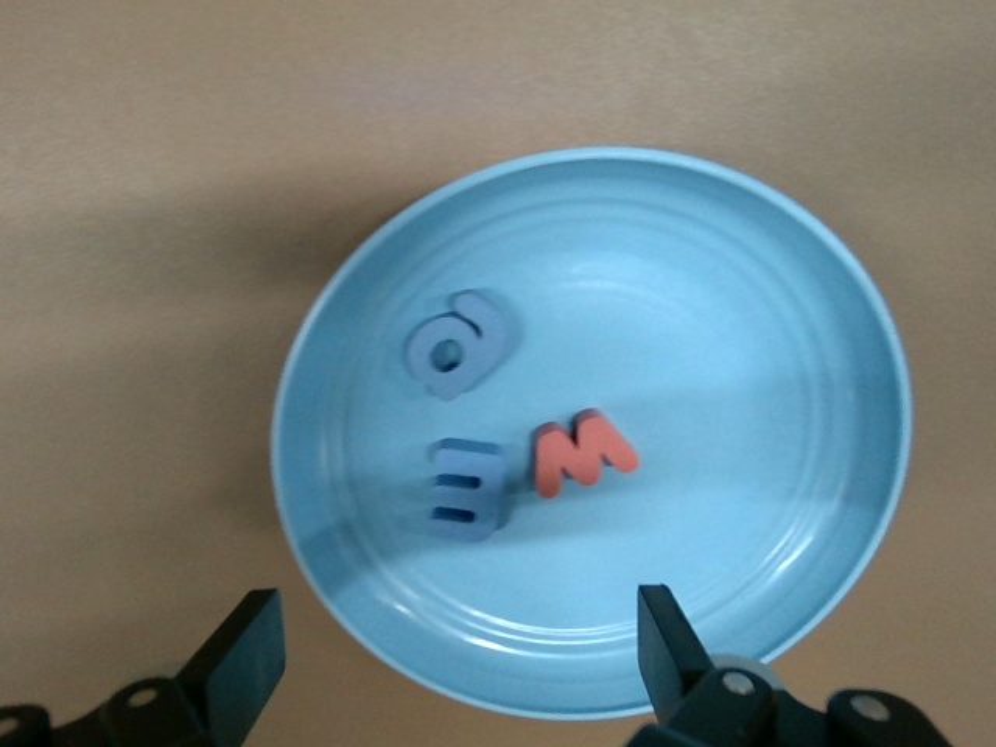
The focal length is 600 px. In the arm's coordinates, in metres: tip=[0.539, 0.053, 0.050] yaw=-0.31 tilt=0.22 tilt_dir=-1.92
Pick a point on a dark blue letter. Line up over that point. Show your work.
Dark blue letter: pixel (464, 489)
Spot straight below the gripper: (469, 506)
Gap right in the image: about -0.002 m
Gap up in the image: about 0.006 m
Image right, in the arm's axes = (cos(yaw), sin(yaw)) = (cos(-0.31), sin(-0.31)) = (0.952, -0.305)
Image up, in the arm's axes = (-sin(yaw), cos(yaw)) = (0.305, 0.952)
Move = gap right * image right + gap up * image up = -0.002 * (0.952, -0.305) + 0.006 * (0.305, 0.952) = (0.000, 0.006) m
Goal = tip + move = (0.539, 0.053) + (0.000, 0.006) = (0.539, 0.059) m
Distance to move = sqrt(0.000^2 + 0.006^2) = 0.006 m
Lined up before moving (within 0.02 m)? 0.006 < 0.02, so yes
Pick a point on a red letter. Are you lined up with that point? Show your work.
Red letter: pixel (579, 452)
Spot straight below the gripper: (469, 506)
Gap right in the image: about 0.037 m
Gap up in the image: about 0.020 m
Image right, in the arm's axes = (cos(yaw), sin(yaw)) = (cos(-0.31), sin(-0.31)) = (0.952, -0.305)
Image up, in the arm's axes = (-sin(yaw), cos(yaw)) = (0.305, 0.952)
Move = gap right * image right + gap up * image up = 0.037 * (0.952, -0.305) + 0.020 * (0.305, 0.952) = (0.041, 0.008) m
Goal = tip + move = (0.539, 0.053) + (0.041, 0.008) = (0.580, 0.061) m
Distance to move = sqrt(0.041^2 + 0.008^2) = 0.042 m
Lined up (within 0.02 m)? 0.042 >= 0.02, so no
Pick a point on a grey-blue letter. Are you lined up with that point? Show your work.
Grey-blue letter: pixel (452, 347)
Spot straight below the gripper: (469, 506)
Gap right in the image: about -0.004 m
Gap up in the image: about 0.055 m
Image right, in the arm's axes = (cos(yaw), sin(yaw)) = (cos(-0.31), sin(-0.31)) = (0.952, -0.305)
Image up, in the arm's axes = (-sin(yaw), cos(yaw)) = (0.305, 0.952)
Move = gap right * image right + gap up * image up = -0.004 * (0.952, -0.305) + 0.055 * (0.305, 0.952) = (0.013, 0.054) m
Goal = tip + move = (0.539, 0.053) + (0.013, 0.054) = (0.552, 0.107) m
Distance to move = sqrt(0.013^2 + 0.054^2) = 0.056 m
Lined up (within 0.02 m)? 0.056 >= 0.02, so no
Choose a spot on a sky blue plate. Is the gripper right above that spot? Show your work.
Sky blue plate: pixel (777, 310)
Spot straight below the gripper: (469, 506)
Gap right in the image: about 0.097 m
Gap up in the image: about 0.067 m
Image right, in the arm's axes = (cos(yaw), sin(yaw)) = (cos(-0.31), sin(-0.31)) = (0.952, -0.305)
Image up, in the arm's axes = (-sin(yaw), cos(yaw)) = (0.305, 0.952)
Move = gap right * image right + gap up * image up = 0.097 * (0.952, -0.305) + 0.067 * (0.305, 0.952) = (0.113, 0.034) m
Goal = tip + move = (0.539, 0.053) + (0.113, 0.034) = (0.652, 0.087) m
Distance to move = sqrt(0.113^2 + 0.034^2) = 0.118 m
Lined up (within 0.02 m)? 0.118 >= 0.02, so no
